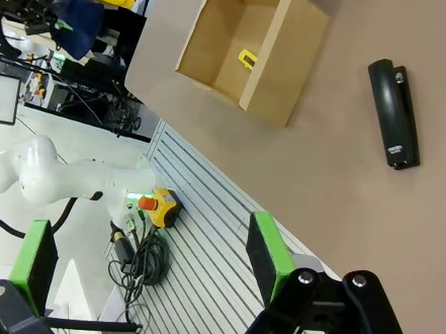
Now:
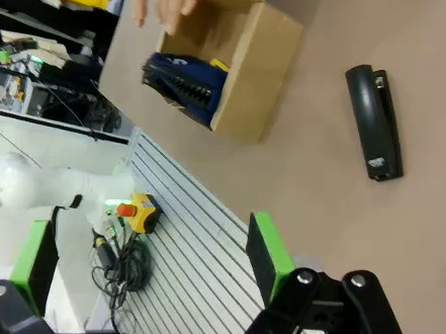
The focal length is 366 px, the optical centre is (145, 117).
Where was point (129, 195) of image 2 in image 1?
[151, 190]
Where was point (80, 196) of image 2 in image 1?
[99, 192]
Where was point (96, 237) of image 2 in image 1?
[114, 231]
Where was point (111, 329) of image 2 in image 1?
[125, 322]
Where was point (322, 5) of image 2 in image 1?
[348, 2]
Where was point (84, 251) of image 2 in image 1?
[101, 245]
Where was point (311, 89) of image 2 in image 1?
[337, 82]
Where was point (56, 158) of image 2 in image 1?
[77, 151]
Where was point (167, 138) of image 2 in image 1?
[192, 130]
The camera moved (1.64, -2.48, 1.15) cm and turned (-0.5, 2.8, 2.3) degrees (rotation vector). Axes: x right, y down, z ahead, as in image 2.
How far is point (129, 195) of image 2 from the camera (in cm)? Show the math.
Match in image 1: (151, 190)
Lens distortion: small
With the camera's turn undone = (151, 190) rotated by (0.5, -2.8, -2.3) degrees = (136, 187)
Parallax in y = 187 - 195 = -8 px, too small to triangulate
Depth by eye ~ 103.6 cm
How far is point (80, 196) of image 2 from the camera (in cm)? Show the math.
Match in image 1: (99, 192)
Lens distortion: small
With the camera's turn undone = (99, 192) rotated by (0.5, -2.8, -2.3) degrees = (84, 191)
Parallax in y = 191 - 196 = -5 px, too small to triangulate
Depth by eye ~ 98.0 cm
